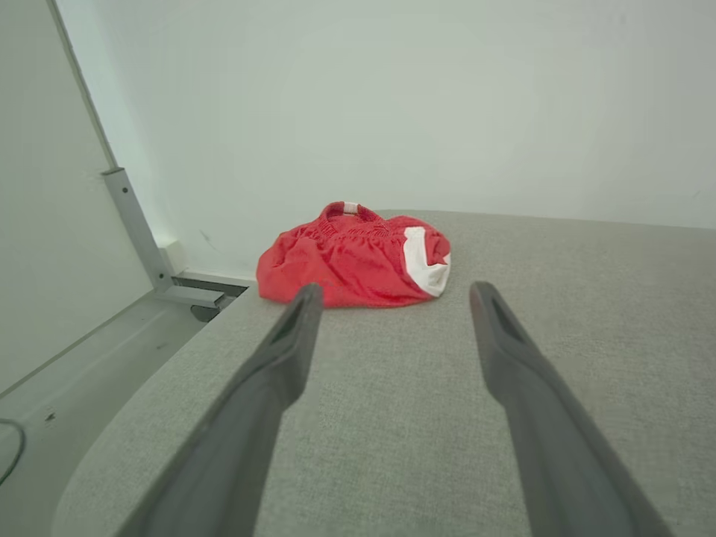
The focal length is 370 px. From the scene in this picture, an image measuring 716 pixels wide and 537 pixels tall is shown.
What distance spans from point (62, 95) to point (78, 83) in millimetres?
44

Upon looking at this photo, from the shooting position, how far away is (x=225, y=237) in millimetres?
921

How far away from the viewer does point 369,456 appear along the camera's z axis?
0.701 feet

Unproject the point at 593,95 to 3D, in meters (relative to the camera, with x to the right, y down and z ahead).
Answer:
(0.360, -0.266, 0.523)

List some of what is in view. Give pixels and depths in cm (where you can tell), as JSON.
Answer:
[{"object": "grey metal post", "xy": [134, 223], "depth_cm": 87.0}, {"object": "thin cable", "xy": [3, 477]}, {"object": "pale floor", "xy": [25, 387], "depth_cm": 76.9}]

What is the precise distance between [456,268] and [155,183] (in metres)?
0.843

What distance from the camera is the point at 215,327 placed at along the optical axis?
358mm

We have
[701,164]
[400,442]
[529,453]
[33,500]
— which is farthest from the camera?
[33,500]

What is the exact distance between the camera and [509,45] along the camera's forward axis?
1.771ft

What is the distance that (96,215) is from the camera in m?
0.814

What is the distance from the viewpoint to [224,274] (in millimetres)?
980

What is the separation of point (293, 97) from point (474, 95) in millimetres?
335

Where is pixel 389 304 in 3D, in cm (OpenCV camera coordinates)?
(2.9, 3.2, 31.9)

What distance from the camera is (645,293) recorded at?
0.934 ft

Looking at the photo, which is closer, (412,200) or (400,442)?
(400,442)

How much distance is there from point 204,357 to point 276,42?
60.0cm

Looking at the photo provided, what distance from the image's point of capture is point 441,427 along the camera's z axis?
219 mm

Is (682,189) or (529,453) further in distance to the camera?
(682,189)
